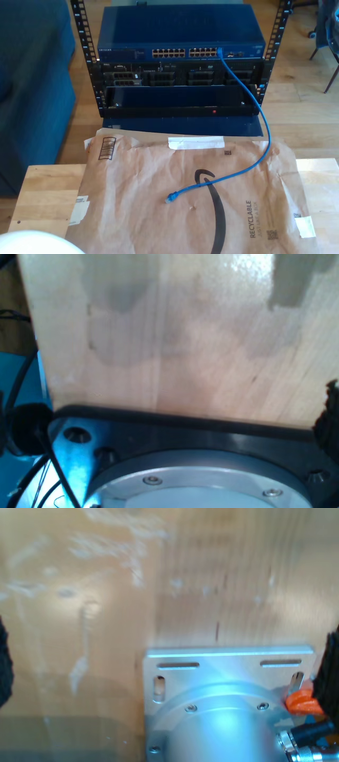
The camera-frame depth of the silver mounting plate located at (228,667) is 23.7cm.
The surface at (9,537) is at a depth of 18.2cm.
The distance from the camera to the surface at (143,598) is 20.9cm.
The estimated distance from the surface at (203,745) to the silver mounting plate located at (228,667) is 5.8cm.
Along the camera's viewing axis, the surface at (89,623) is 21.8cm out.
